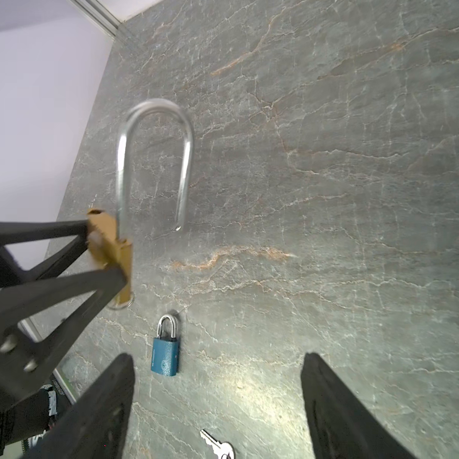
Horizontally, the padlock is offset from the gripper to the left.
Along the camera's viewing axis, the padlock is 30 cm out.
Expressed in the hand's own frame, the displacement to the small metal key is 0 cm to the left, 21 cm down and 8 cm forward.
